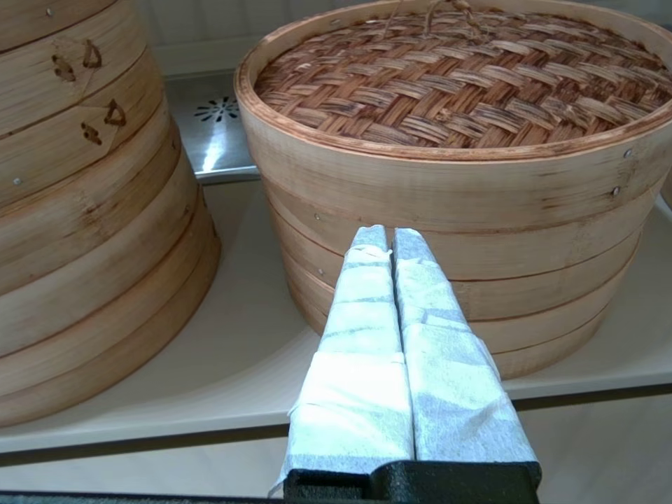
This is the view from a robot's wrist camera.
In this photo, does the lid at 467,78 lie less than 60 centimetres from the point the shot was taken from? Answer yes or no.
Yes
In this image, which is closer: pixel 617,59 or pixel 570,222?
Pixel 570,222
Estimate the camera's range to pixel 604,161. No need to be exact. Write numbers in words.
Twenty centimetres
